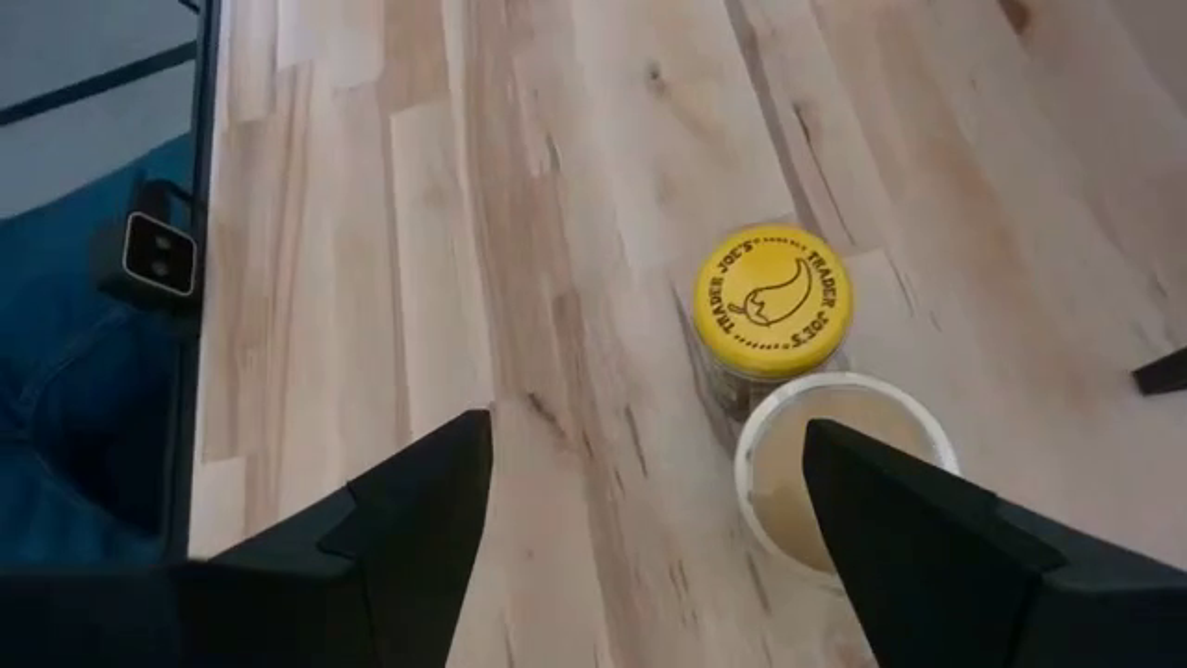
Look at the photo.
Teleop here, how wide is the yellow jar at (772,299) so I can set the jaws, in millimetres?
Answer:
49 millimetres wide.
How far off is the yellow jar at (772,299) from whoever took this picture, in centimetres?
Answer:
The camera is 18.3 centimetres from the yellow jar at (772,299).
